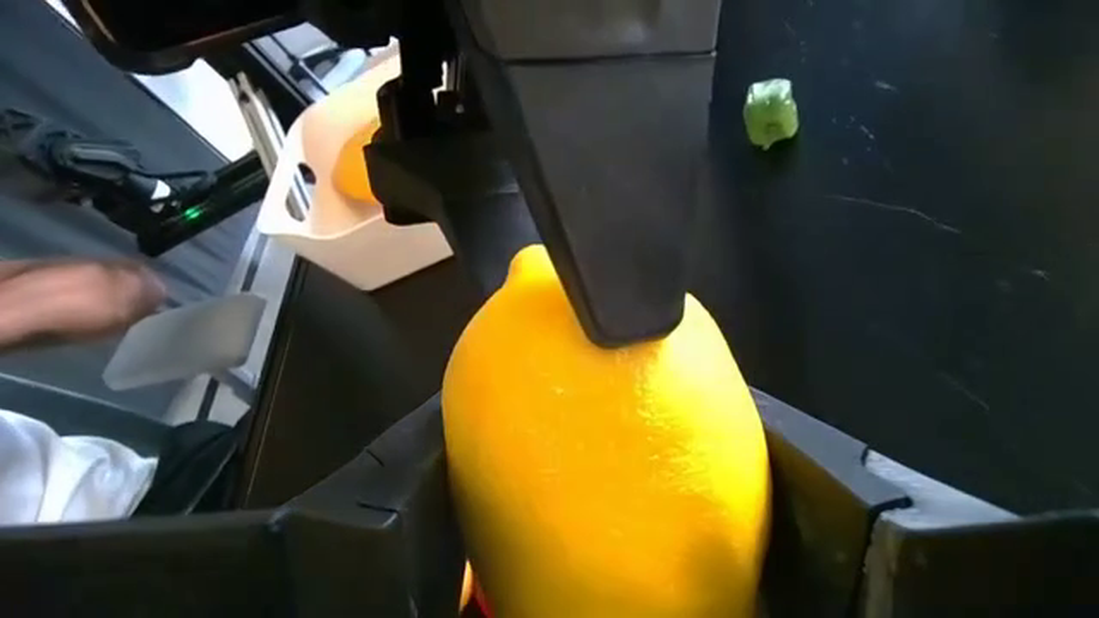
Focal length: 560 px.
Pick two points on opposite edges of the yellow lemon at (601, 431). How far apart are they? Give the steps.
Real size ≈ 4.4 cm
Edge pixels: (445, 431), (763, 431)
Apparent size = 763 − 445 = 318 px
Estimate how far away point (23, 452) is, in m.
0.592
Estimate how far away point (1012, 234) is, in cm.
21.8
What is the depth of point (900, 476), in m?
0.067
